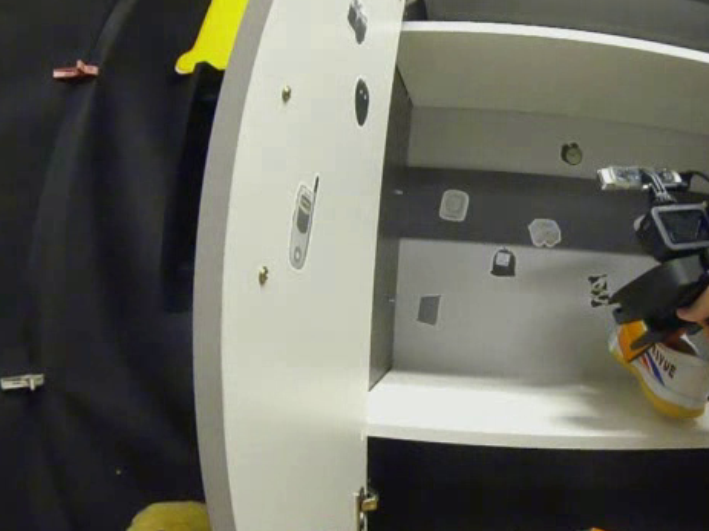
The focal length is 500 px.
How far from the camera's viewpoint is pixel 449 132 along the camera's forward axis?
693 millimetres

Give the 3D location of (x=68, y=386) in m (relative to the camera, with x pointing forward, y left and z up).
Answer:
(0.890, 0.627, -0.265)

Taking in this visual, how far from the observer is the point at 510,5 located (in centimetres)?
61.1

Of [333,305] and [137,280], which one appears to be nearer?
[333,305]

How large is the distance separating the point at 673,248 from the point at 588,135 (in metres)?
0.373

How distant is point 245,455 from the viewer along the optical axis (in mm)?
211

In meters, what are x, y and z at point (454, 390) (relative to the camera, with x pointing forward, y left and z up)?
(0.546, -0.114, -0.167)

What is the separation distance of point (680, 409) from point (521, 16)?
662 millimetres

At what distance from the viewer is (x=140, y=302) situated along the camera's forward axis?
0.882 metres

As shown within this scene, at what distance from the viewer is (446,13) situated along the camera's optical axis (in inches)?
26.20

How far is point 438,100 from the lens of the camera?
2.197 feet

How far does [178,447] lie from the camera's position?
33.85 inches

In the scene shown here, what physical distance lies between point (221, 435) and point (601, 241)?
607 millimetres

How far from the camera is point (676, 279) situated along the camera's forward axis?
33.3 cm

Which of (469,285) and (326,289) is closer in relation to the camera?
(326,289)

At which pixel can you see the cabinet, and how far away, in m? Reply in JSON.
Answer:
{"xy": [581, 77], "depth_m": 0.520}

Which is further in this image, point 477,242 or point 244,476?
point 477,242

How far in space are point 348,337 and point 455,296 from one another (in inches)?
13.12
